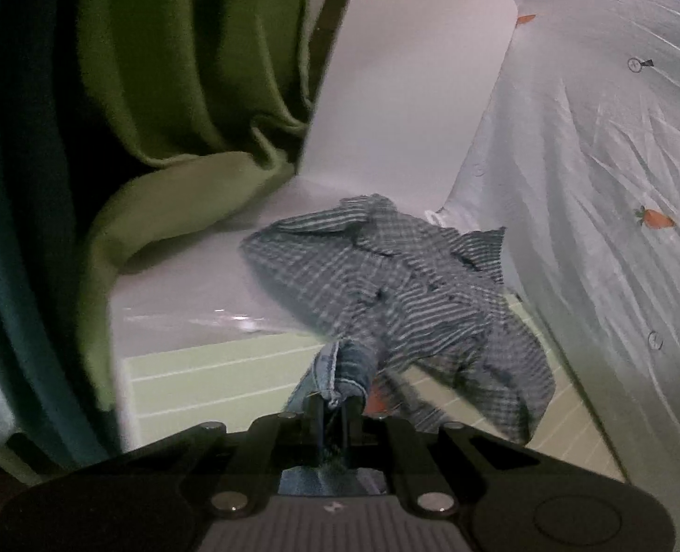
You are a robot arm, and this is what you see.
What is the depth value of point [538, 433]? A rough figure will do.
37 cm
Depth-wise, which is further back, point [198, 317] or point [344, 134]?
point [344, 134]
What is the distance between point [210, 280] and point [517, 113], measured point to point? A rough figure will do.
62 cm
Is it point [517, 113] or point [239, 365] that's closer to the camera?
point [239, 365]
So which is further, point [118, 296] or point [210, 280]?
point [210, 280]
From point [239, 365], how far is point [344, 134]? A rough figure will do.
42 cm
